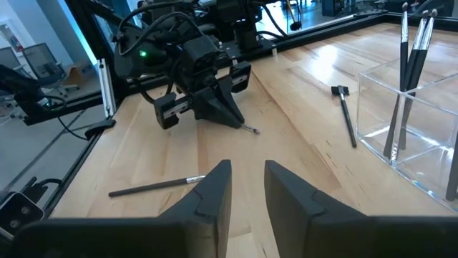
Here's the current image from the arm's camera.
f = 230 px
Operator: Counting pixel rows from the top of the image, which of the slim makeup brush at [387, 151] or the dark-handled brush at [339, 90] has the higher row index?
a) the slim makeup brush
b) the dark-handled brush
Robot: a
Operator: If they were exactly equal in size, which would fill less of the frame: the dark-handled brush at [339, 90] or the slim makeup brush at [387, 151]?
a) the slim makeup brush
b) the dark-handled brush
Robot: b
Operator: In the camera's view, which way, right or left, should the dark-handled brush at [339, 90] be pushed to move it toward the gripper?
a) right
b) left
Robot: b
